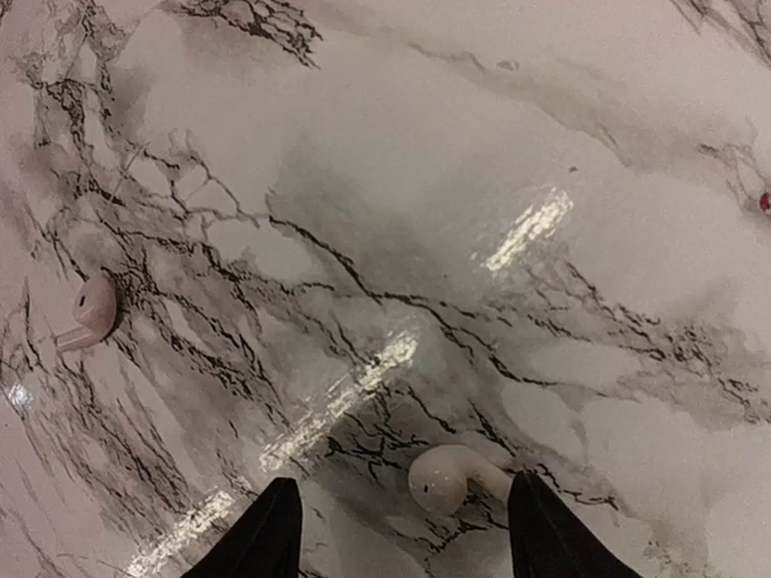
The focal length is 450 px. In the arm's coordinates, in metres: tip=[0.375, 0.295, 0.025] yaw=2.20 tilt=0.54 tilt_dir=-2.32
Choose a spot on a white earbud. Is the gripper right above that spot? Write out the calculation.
White earbud: at (96, 303)
Spot straight below the gripper: (411, 486)
Gap right in the image: about -0.092 m
Gap up in the image: about 0.046 m
Image right, in the arm's axes = (cos(yaw), sin(yaw)) = (cos(2.20), sin(2.20)) = (-0.589, 0.808)
Image up, in the arm's axes = (-sin(yaw), cos(yaw)) = (-0.808, -0.589)
Move = gap right * image right + gap up * image up = -0.092 * (-0.589, 0.808) + 0.046 * (-0.808, -0.589) = (0.017, -0.101) m
Goal = tip + move = (0.375, 0.295) + (0.017, -0.101) = (0.392, 0.194) m
Distance to move = sqrt(0.017^2 + (-0.101)^2) = 0.102 m
Lined up (within 0.02 m)? 0.102 >= 0.02, so no
